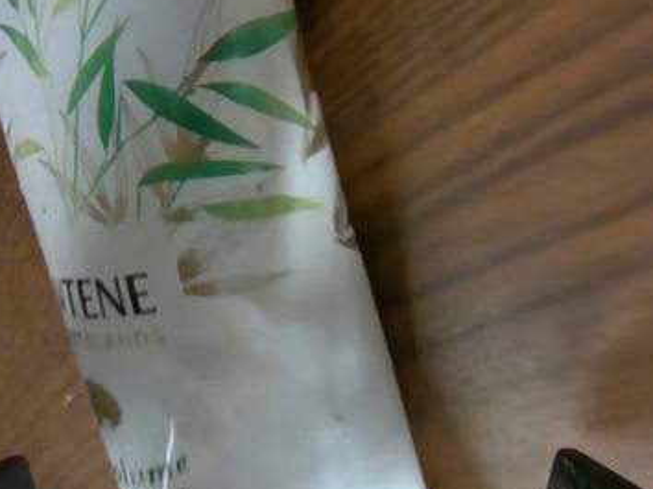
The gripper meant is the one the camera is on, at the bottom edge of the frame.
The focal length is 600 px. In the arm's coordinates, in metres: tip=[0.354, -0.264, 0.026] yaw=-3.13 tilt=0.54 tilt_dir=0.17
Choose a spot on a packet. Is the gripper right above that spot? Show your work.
Packet: at (133, 34)
Spot straight below the gripper: (299, 476)
Gap right in the image ≈ -0.028 m
Gap up in the image ≈ 0.064 m
Image right, in the arm's axes = (cos(yaw), sin(yaw)) = (cos(-3.13), sin(-3.13)) = (-1.000, -0.012)
Image up, in the arm's axes = (-sin(yaw), cos(yaw)) = (0.012, -1.000)
Move = gap right * image right + gap up * image up = -0.028 * (-1.000, -0.012) + 0.064 * (0.012, -1.000) = (0.029, -0.064) m
New position = tip + move = (0.354, -0.264) + (0.029, -0.064) = (0.383, -0.328) m
Length of the move = sqrt(0.029^2 + (-0.064)^2) = 0.070 m
Lined up (within 0.02 m)? 0.070 >= 0.02, so no
